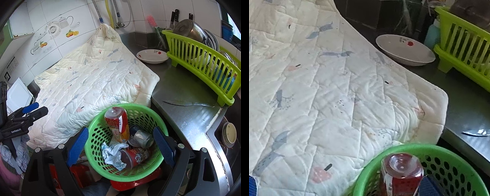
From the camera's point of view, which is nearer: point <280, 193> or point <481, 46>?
Point <280, 193>.
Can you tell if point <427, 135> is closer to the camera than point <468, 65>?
Yes.
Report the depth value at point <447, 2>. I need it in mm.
About 739 mm.
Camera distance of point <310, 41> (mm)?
About 534 mm.
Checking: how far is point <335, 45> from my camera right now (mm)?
About 537 mm.
